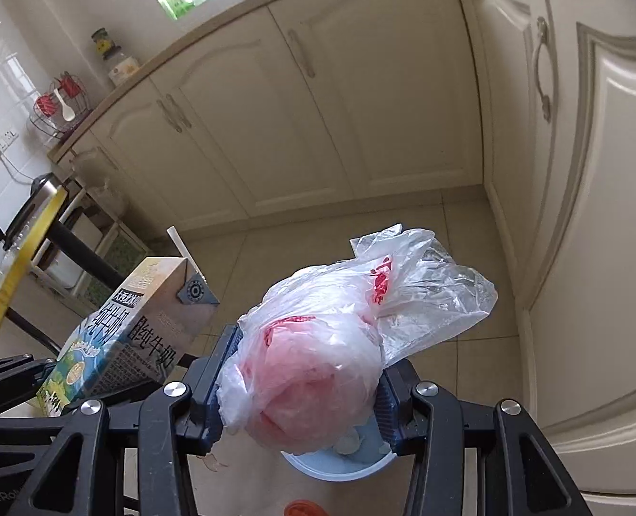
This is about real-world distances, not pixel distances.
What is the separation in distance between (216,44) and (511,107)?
70.5cm

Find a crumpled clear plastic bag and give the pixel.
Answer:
[325, 357]

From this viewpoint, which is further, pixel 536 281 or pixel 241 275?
pixel 241 275

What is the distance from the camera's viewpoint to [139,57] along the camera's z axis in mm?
1022

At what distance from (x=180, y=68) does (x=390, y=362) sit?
2.917ft

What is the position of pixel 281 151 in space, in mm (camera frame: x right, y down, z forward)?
(-109, -328, 851)

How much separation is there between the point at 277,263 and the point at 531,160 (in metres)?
0.836

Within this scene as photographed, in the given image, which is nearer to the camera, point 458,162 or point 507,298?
point 507,298

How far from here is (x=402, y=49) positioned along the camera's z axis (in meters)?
0.541

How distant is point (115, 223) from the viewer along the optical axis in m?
1.071

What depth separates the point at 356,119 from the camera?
2.377 feet

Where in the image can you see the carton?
(129, 334)

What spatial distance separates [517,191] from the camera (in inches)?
19.94

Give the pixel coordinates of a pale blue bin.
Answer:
(338, 464)

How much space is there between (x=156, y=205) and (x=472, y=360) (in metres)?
1.285

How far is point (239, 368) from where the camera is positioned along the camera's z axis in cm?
8.7

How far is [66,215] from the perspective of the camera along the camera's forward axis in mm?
836

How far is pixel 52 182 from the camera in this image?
2.576 ft

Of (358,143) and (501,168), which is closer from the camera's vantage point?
(501,168)

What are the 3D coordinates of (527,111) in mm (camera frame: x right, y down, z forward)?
(356, -241, 351)
